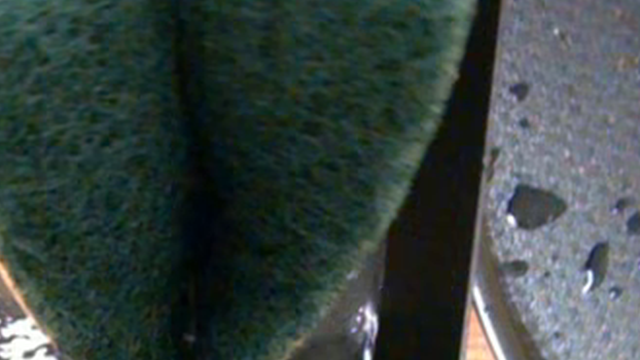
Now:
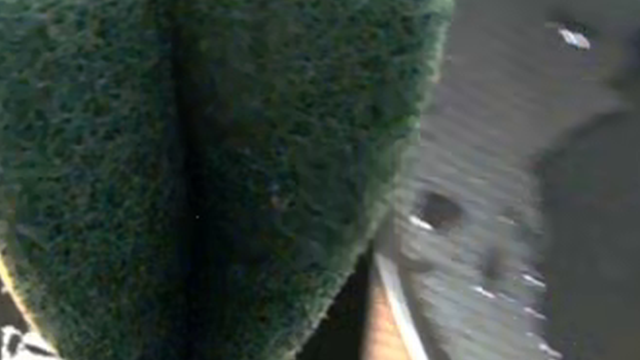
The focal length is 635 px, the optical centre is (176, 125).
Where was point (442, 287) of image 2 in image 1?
[538, 288]
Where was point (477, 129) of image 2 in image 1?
[583, 110]
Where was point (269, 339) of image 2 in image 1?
on the gripper
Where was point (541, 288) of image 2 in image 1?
out of view
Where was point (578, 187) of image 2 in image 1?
out of view
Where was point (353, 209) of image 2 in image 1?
on the gripper
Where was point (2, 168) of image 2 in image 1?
on the gripper
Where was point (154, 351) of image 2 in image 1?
on the gripper
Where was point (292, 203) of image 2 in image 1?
on the gripper
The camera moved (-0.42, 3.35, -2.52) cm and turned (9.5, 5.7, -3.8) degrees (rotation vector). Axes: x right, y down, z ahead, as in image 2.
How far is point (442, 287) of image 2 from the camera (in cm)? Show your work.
Same point in image 1: (538, 288)
Lens distortion: small
With the camera's turn undone = (538, 288) rotated by (-9.5, -5.7, 3.8) degrees = (462, 417)
Shift in y = 417 - 287 = 130 px
Pixels from centre = 417 - 125 = 292 px
Depth = (focal length * move down - pixels from centre * move ahead) / shift = (635 * 3.35 - 292 * (-2.52)) / 130 = (2127.25 - (-735.84)) / 130 = 2863.09 / 130 = 22.0 cm
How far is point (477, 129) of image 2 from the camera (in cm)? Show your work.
Same point in image 1: (583, 110)
Lens distortion: small
With the camera's turn undone = (583, 110) rotated by (-9.5, -5.7, 3.8) degrees = (500, 238)
Shift in y = 238 - 129 = 109 px
Pixels from centre = 238 - 125 = 113 px
Depth = (focal length * move down - pixels from centre * move ahead) / shift = (635 * 3.35 - 113 * (-2.52)) / 109 = (2127.25 - (-284.76)) / 109 = 2412.01 / 109 = 22.1 cm
